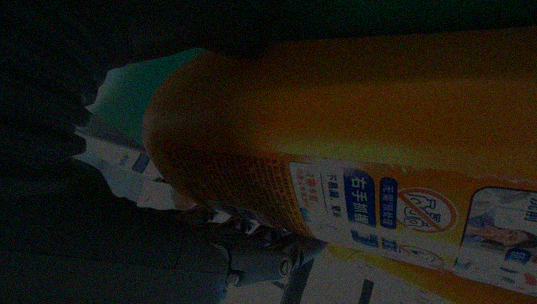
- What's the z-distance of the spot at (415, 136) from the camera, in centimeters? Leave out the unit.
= 7.2
